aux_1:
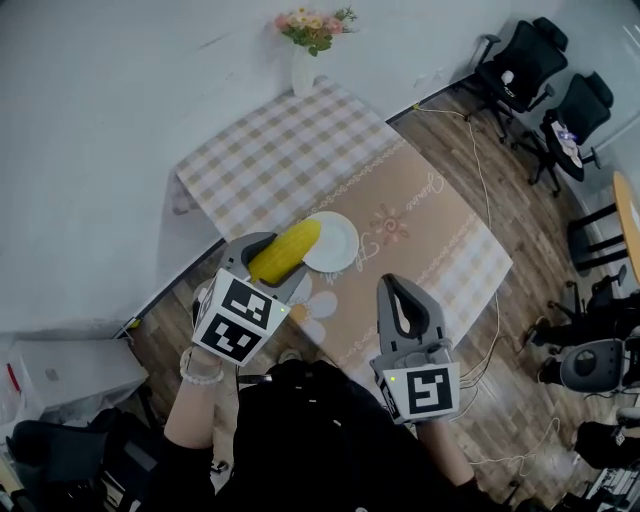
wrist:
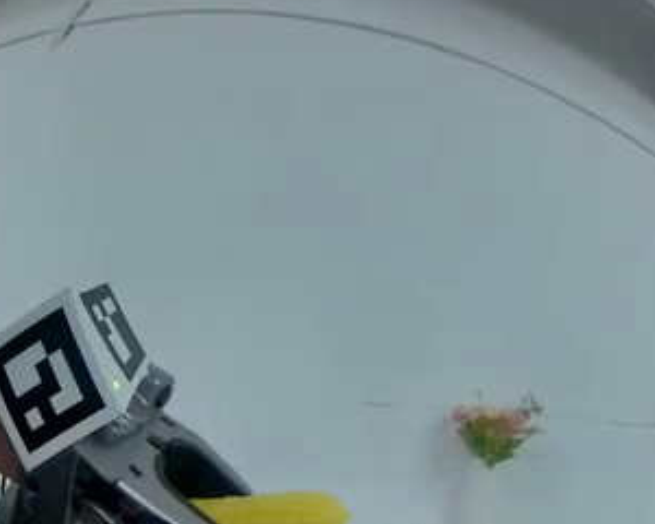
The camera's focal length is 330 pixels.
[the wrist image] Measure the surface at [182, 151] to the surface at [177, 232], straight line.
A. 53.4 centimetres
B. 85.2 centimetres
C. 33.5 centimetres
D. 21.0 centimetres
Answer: D
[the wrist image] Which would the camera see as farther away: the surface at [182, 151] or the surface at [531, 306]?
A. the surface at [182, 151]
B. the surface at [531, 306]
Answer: A
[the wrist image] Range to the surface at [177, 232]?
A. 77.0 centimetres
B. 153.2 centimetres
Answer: A
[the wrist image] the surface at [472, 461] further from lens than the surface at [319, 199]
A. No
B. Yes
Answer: A
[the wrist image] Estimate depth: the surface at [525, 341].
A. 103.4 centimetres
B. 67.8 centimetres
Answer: B
